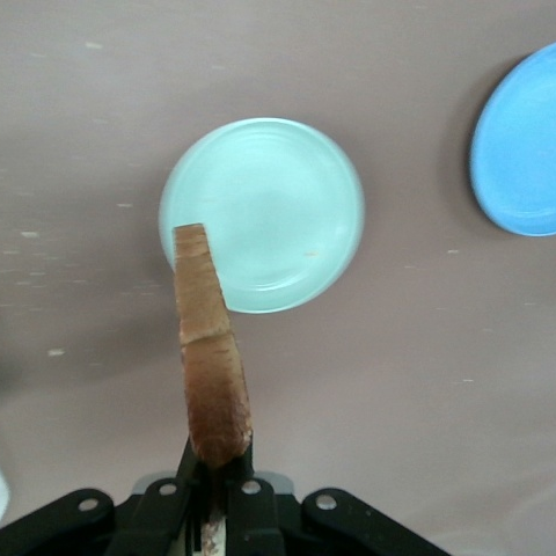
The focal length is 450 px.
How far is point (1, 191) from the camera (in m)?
0.423
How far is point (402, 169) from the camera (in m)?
0.472
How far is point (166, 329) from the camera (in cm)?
50.3
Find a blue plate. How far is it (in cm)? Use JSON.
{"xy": [543, 138], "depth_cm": 47.4}
